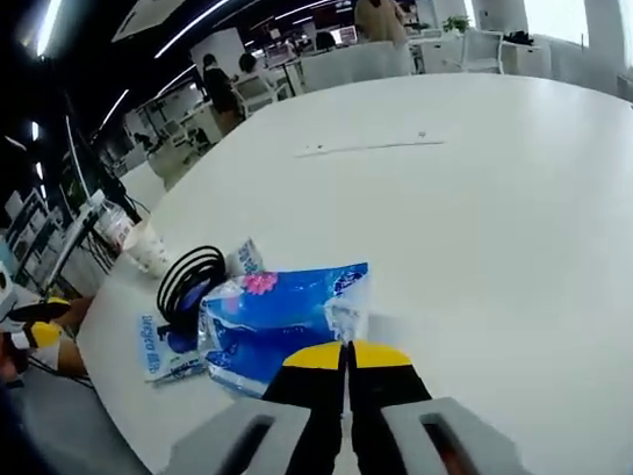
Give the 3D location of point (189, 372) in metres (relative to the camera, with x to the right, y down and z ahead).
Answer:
(-0.136, 0.141, 0.205)

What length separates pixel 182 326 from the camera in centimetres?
22.7

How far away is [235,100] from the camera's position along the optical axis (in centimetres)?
316.5

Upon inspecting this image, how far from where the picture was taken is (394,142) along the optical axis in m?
0.387

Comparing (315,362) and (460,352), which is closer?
(315,362)

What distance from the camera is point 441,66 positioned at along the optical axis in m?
1.992

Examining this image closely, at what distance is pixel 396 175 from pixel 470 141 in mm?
157

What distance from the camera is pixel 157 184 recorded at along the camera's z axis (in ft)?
6.030

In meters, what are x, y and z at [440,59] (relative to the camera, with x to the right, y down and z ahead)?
(1.329, -1.985, 1.935)

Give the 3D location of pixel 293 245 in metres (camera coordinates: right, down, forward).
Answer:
(-0.028, 0.010, 0.292)

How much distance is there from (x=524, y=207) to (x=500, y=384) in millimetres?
198

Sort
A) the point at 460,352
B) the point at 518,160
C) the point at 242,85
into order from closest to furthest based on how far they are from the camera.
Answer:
1. the point at 460,352
2. the point at 518,160
3. the point at 242,85

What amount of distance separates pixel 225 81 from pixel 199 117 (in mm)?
1100

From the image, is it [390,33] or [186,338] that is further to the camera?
[390,33]

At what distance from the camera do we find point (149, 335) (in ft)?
0.803

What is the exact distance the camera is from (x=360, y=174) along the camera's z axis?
34.9cm

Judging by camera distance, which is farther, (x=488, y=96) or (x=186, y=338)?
(x=488, y=96)

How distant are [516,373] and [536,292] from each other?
7.5cm

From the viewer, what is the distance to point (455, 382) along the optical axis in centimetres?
13.2

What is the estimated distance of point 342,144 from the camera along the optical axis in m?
0.441

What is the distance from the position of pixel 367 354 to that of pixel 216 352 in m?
0.129

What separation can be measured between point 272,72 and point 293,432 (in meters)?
3.243

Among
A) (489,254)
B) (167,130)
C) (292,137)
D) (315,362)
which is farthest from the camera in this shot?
(167,130)
